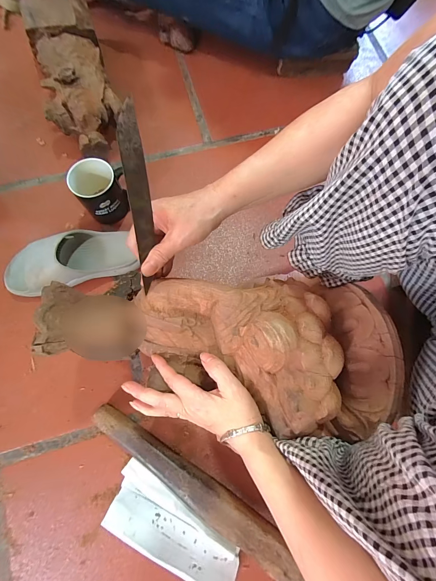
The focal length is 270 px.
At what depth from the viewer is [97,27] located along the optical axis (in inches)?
26.23

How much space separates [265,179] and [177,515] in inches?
19.60

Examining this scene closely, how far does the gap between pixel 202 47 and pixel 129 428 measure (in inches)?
32.39

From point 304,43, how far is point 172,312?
63.0 cm

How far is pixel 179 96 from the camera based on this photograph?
2.135ft

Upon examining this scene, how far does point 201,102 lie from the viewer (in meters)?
0.754

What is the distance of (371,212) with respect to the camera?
214mm

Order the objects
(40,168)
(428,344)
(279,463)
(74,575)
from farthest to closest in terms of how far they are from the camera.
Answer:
(40,168) > (74,575) > (428,344) > (279,463)

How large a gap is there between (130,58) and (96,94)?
21.2cm

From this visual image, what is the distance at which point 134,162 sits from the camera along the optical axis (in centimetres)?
25.3

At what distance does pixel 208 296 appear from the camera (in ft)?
1.079

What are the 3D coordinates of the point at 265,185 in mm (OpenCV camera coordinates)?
(53, -116, 304)

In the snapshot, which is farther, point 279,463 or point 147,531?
point 147,531

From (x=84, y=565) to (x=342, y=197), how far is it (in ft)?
2.004

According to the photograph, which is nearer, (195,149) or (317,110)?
(317,110)

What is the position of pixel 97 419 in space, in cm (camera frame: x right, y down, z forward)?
(-19.3, 20.7, 44.1)

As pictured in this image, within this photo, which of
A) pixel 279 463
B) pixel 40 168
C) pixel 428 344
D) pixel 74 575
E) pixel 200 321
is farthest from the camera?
pixel 40 168

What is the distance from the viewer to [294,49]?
22.99 inches

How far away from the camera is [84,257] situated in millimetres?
505

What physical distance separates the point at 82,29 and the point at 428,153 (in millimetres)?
739

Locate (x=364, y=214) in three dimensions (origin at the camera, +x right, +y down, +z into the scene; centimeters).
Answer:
(11.9, -6.2, 22.3)

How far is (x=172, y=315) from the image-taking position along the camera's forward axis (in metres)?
0.332

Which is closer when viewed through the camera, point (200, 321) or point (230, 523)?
point (200, 321)
